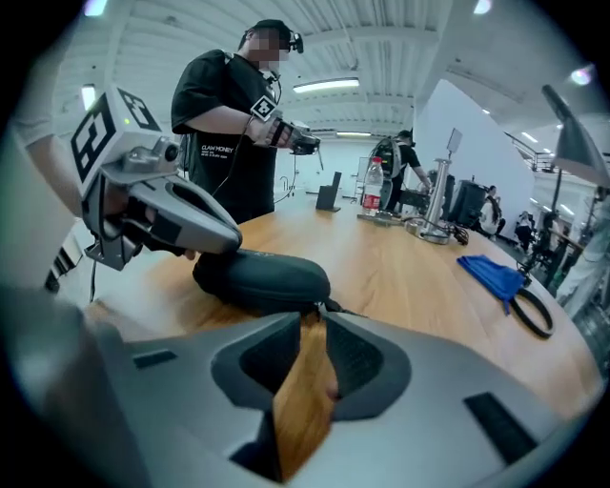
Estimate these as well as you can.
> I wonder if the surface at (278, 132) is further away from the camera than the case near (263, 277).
yep
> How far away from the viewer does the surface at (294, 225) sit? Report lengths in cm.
39.9 cm
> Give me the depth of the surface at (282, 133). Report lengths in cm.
39.8 cm
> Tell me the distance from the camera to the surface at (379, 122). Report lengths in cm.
363.1 cm
